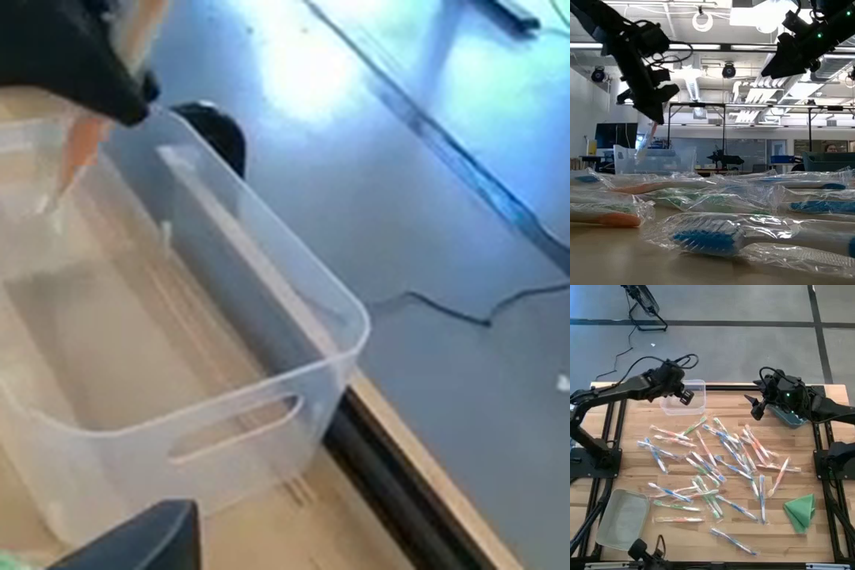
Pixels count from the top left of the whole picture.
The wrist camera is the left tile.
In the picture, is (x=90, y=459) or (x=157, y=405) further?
(x=157, y=405)

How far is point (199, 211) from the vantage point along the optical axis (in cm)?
51.8

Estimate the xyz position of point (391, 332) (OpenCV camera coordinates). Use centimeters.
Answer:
(21.3, 9.5, 186.5)

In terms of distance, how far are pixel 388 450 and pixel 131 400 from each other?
0.398 ft

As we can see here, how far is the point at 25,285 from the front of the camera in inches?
19.67

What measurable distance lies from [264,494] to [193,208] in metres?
0.173

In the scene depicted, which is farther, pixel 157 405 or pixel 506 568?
pixel 157 405

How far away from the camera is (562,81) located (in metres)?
2.888

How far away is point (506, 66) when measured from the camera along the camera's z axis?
289.9 cm

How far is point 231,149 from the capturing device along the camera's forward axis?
60.0cm

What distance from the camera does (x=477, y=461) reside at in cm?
162.2

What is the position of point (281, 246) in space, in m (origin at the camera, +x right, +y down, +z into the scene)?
(0.000, -0.017, 0.442)

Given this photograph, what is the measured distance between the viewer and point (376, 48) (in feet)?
9.385

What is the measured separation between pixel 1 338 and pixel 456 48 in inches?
105.27

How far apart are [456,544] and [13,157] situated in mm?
291

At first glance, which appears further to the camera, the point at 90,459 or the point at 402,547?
the point at 402,547

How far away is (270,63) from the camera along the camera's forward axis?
2.667 m

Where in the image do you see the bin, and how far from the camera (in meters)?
(122, 320), 0.491 meters
